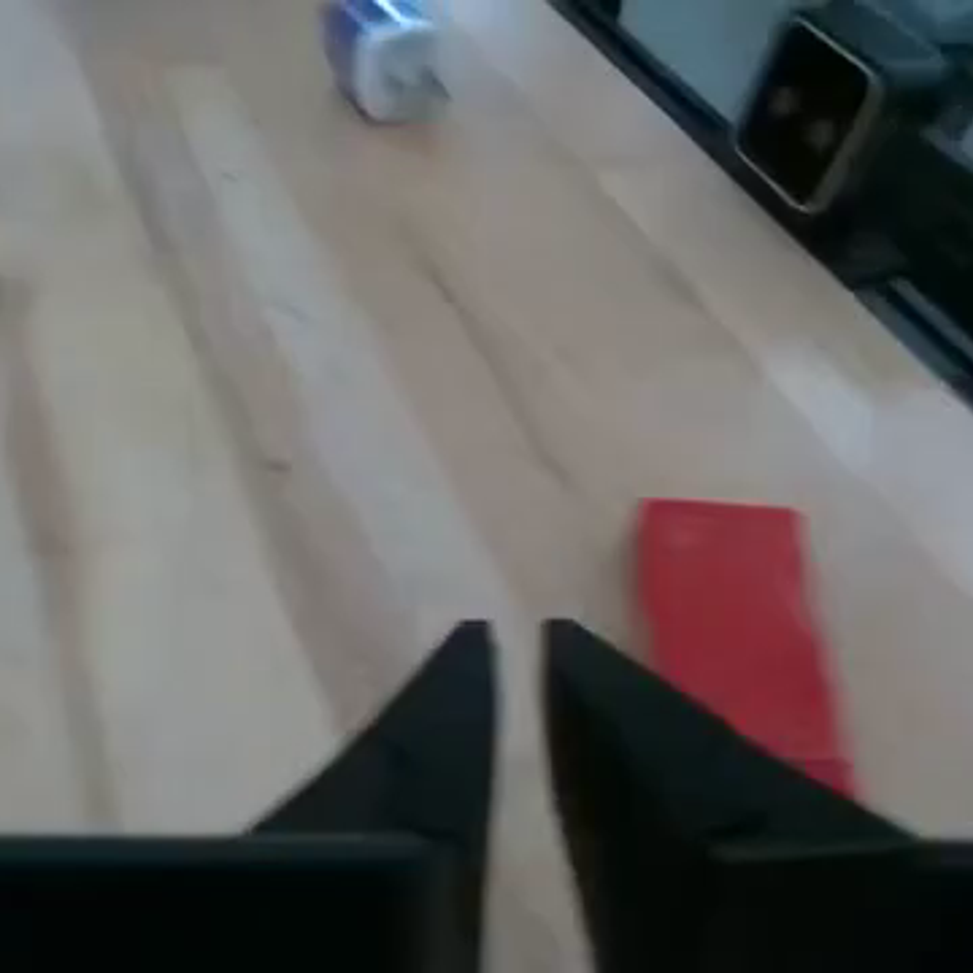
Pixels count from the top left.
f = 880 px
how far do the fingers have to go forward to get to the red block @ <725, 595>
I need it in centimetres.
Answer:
6.1 centimeters.
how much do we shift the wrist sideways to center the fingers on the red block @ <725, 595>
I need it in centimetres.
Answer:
Right 4.9 centimeters.
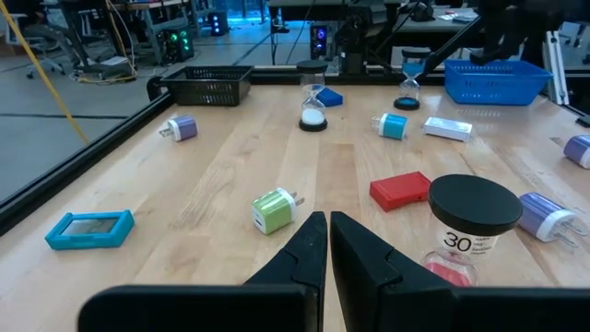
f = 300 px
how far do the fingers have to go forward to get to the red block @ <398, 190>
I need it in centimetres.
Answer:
18.4 centimeters.
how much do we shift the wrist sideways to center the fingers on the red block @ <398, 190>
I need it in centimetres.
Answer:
Right 9.3 centimeters.
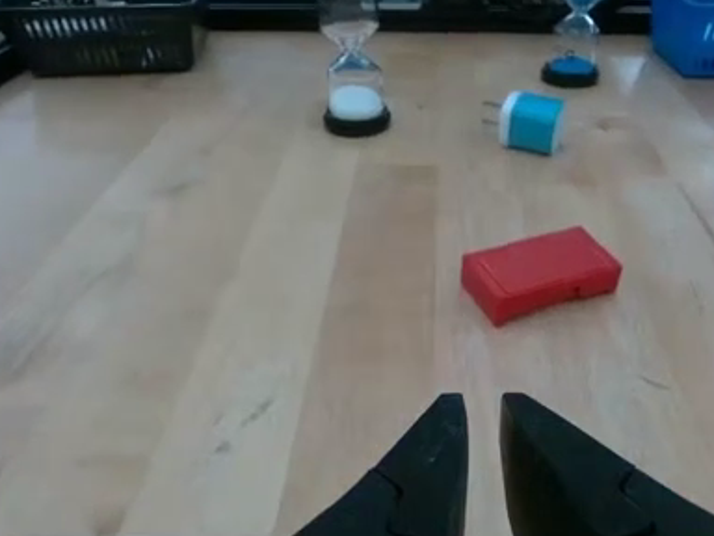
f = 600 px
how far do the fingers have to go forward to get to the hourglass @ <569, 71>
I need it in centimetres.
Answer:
39.7 centimeters.
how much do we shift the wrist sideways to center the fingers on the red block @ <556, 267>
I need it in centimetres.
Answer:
Right 4.6 centimeters.
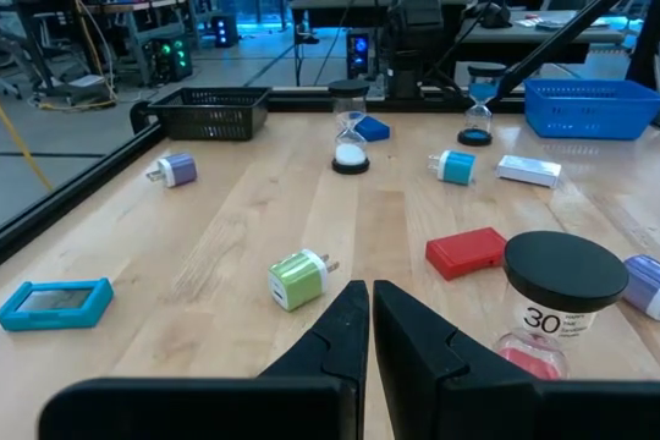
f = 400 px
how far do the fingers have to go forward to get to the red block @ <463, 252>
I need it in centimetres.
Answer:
18.4 centimeters.
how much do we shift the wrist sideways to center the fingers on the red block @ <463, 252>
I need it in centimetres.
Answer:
Right 9.3 centimeters.
